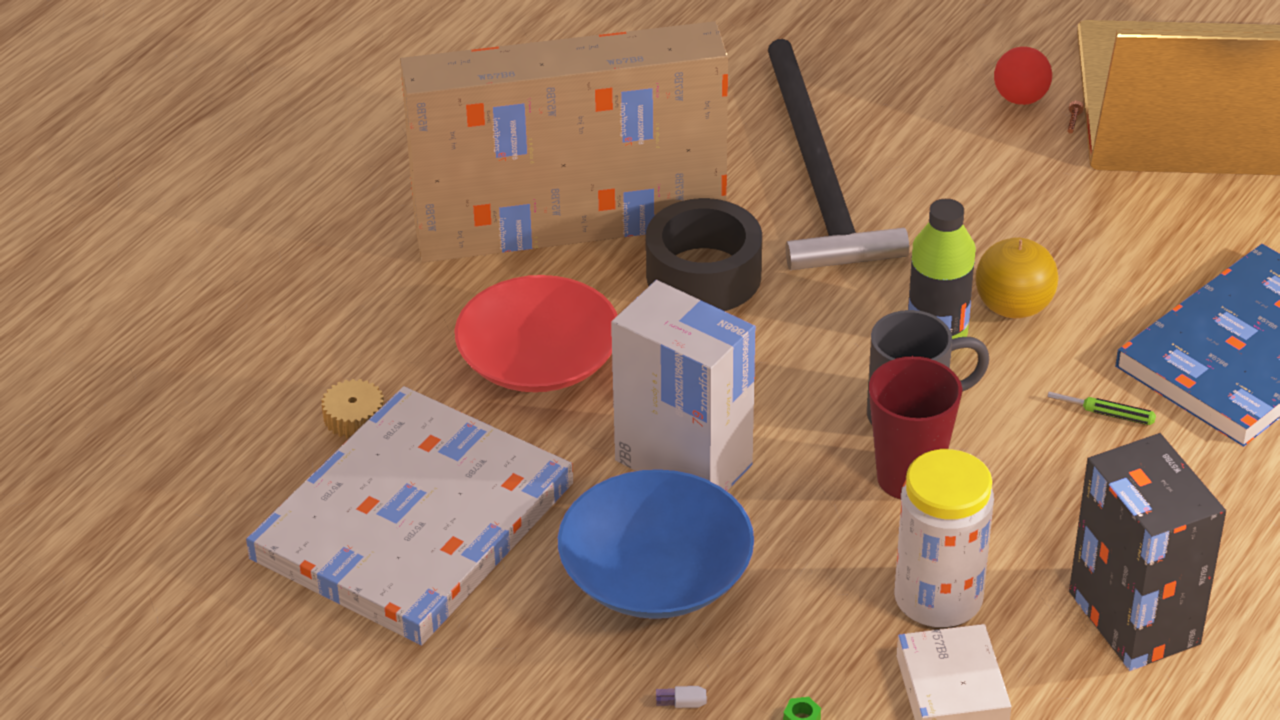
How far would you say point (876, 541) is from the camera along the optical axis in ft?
7.375

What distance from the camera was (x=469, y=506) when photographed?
224.9cm

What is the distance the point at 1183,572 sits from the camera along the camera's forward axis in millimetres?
2085

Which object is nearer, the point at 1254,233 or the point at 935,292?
the point at 935,292

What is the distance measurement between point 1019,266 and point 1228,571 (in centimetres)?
34.5

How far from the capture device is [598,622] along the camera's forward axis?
2187mm

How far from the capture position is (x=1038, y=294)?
2406 mm

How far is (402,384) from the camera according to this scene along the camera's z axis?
2.394m

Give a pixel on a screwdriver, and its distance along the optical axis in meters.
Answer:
[1110, 408], 2.343 meters

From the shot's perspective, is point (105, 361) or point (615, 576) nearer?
point (615, 576)

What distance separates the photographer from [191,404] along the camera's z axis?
93.67 inches

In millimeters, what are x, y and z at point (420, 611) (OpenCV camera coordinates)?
(-174, 199, 2164)

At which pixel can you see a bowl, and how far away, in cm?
(536, 332), 243.6 cm

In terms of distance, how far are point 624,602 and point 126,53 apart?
91.0 centimetres

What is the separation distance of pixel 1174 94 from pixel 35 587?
43.28 inches

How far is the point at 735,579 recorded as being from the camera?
2.160 meters

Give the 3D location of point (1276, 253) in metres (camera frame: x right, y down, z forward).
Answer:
(0.577, -0.097, 2.474)

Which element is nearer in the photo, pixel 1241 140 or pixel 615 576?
pixel 615 576

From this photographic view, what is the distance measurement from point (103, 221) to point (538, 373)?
47.0 centimetres
